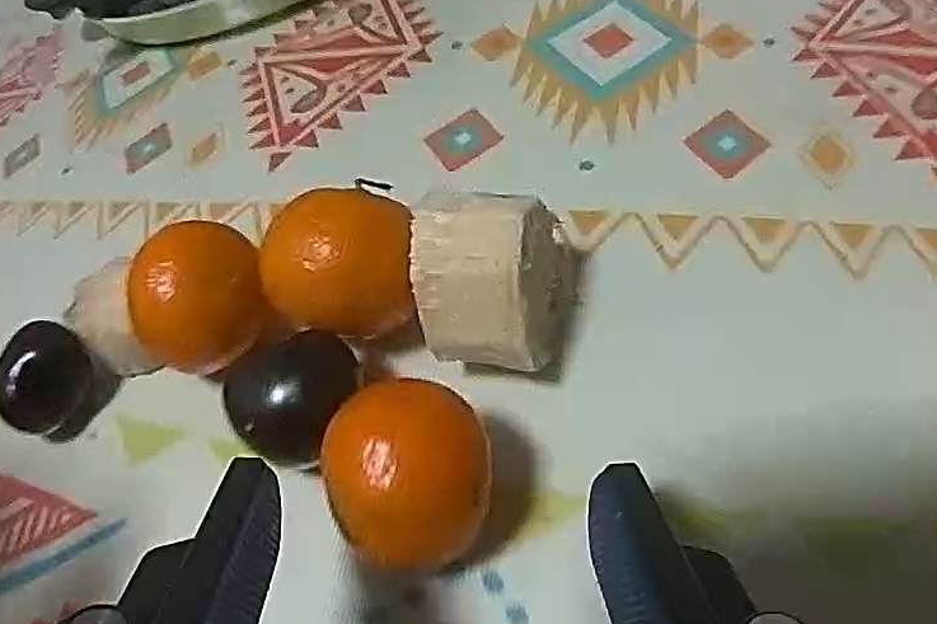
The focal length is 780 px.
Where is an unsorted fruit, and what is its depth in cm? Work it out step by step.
Location: (338, 250)
Edge pixels: (336, 188), (336, 333)
Apparent span = 333 − 188 = 145 px
Physical span ≈ 3.0 cm
Depth = focal length × physical span / apparent span = 780 × 3.0 / 145 = 16.1 cm
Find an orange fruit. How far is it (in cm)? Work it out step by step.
Location: (402, 451)
Edge pixels: (404, 379), (404, 568)
Apparent span = 568 − 379 = 189 px
Physical span ≈ 3.2 cm
Depth = focal length × physical span / apparent span = 780 × 3.2 / 189 = 13.2 cm
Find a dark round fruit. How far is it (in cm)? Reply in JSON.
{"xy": [42, 383], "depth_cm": 17.2}
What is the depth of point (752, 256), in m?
0.164
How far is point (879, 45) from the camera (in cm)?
19.5
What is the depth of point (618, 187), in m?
0.187
